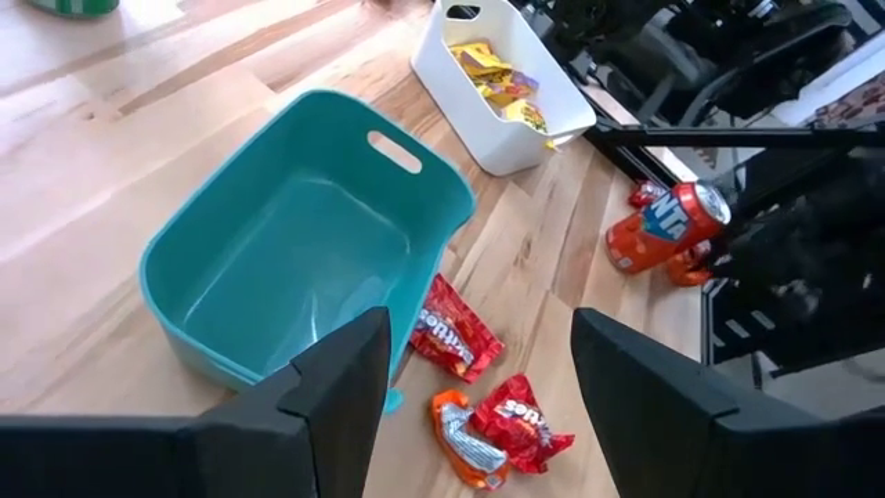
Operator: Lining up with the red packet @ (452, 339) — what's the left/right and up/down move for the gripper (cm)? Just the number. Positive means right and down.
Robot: (-0.5, 12.5)
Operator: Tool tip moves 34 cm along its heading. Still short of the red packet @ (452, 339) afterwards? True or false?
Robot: false
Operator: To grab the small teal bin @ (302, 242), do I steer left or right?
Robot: left
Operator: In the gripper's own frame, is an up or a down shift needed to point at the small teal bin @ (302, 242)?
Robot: down
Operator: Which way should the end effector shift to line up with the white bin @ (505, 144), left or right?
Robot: right
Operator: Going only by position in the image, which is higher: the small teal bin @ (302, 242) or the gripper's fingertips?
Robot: the small teal bin @ (302, 242)
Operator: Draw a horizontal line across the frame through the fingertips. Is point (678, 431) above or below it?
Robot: below
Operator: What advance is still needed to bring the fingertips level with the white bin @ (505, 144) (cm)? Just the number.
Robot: 36.9
